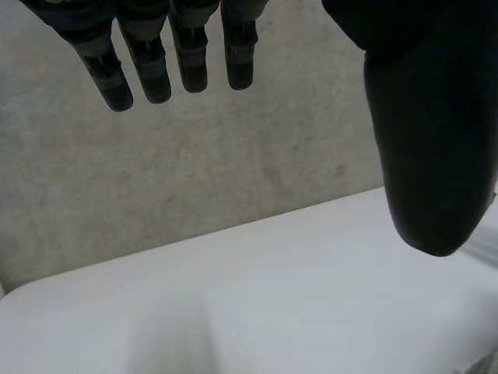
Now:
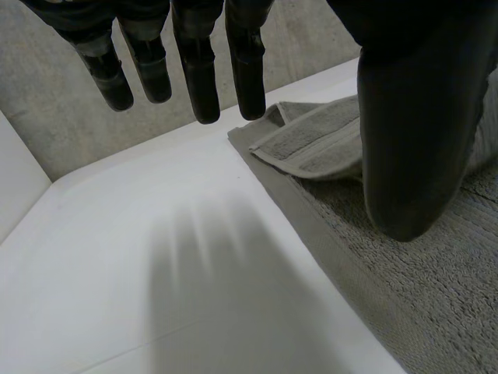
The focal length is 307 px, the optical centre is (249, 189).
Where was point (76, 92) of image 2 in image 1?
[53, 209]
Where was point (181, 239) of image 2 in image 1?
out of view
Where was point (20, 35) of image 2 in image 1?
[12, 158]
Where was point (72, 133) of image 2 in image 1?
[39, 246]
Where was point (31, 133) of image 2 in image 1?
out of view
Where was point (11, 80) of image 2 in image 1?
out of view
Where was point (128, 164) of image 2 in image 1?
[84, 297]
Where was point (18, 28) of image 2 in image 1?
[12, 152]
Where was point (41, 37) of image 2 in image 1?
[32, 161]
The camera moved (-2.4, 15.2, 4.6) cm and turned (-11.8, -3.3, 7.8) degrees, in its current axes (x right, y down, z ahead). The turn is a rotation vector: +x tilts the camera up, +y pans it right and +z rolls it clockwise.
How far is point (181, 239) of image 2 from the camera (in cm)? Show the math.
Same point in image 1: out of view, so can't triangulate
Depth ~ 26.4 cm
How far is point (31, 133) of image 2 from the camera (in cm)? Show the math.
Same point in image 1: out of view, so can't triangulate
Depth ~ 59.4 cm
